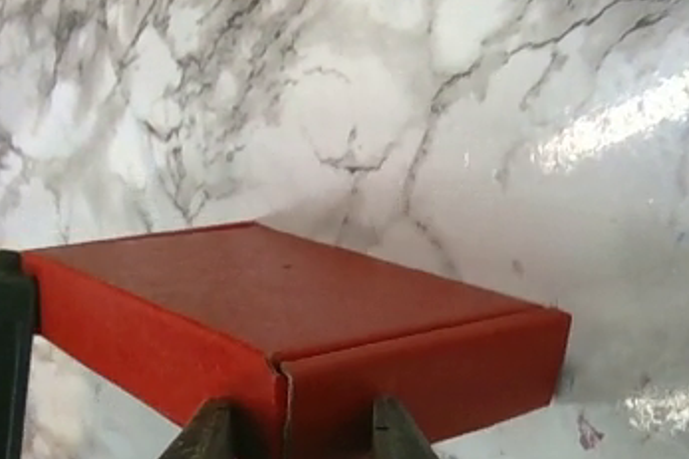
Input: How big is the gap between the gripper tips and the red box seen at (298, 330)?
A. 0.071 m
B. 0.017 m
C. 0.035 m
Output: B
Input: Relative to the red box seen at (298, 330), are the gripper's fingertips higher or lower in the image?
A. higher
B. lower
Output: B
